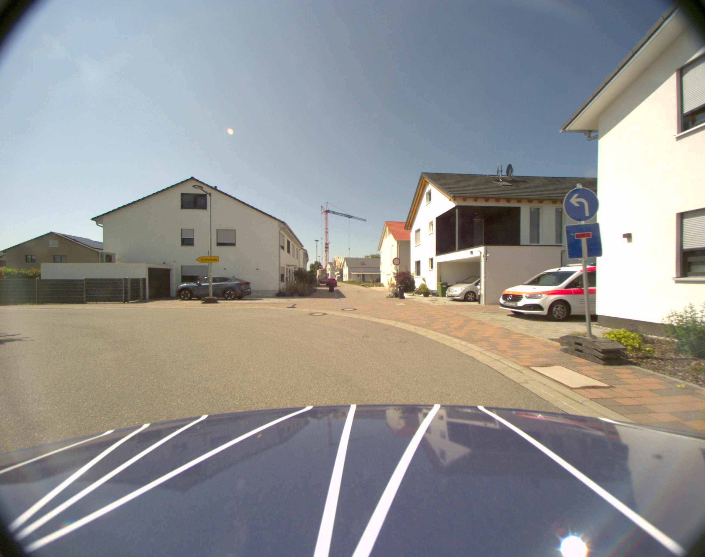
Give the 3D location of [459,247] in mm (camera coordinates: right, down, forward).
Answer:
(6579, -2091, 15408)

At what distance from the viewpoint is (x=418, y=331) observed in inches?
288

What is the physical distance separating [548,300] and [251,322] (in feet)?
32.4

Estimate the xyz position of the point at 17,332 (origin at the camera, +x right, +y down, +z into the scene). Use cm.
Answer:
(-1098, 166, 808)

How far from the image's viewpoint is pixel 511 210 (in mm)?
16274

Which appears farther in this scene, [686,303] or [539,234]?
[539,234]

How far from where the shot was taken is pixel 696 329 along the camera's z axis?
4118 millimetres

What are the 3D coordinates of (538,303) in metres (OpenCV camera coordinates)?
(5.61, 0.66, 7.52)

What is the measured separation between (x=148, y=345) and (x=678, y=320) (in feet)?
39.7

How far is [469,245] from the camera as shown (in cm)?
1861

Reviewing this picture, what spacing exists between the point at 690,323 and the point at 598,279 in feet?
8.49

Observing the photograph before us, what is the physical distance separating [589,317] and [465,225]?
12.3 meters

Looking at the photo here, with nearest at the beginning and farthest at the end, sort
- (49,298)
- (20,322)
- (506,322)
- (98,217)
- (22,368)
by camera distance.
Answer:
(22,368) < (506,322) < (20,322) < (49,298) < (98,217)

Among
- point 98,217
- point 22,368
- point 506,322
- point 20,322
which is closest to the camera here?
point 22,368

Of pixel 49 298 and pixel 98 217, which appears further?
pixel 98 217

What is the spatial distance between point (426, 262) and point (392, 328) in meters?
13.5

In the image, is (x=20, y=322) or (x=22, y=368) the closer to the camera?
(x=22, y=368)

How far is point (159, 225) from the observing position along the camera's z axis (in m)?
18.9

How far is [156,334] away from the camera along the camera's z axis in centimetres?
755

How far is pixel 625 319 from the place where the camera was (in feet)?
20.0

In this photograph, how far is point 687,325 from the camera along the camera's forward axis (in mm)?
4968

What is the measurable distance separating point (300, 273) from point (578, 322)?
2223 cm

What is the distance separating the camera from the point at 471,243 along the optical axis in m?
18.7
